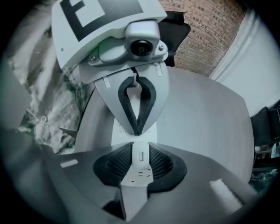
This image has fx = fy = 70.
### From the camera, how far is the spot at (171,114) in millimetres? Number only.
150

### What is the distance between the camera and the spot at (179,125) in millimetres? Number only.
138

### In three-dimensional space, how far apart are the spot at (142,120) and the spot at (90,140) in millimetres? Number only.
140

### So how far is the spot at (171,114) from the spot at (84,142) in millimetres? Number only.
229

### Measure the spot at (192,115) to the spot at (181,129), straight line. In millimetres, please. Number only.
52

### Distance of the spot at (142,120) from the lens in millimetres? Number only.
107

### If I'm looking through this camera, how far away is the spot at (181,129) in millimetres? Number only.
135

